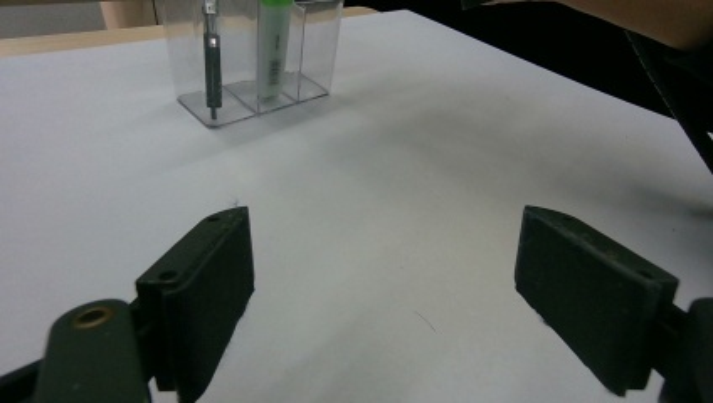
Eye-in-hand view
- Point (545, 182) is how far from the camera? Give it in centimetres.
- 30.2 cm.
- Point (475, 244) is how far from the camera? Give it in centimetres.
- 23.3 cm.
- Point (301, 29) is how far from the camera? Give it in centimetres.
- 28.1 cm.
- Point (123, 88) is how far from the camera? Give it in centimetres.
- 30.1 cm.
